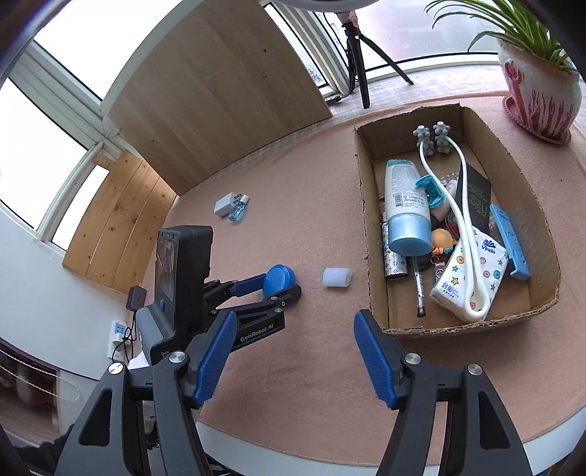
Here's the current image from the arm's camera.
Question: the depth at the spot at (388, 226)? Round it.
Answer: Roughly 7 inches.

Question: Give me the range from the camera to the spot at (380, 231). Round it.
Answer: Roughly 8 inches.

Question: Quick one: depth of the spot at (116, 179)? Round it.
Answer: Roughly 22 inches.

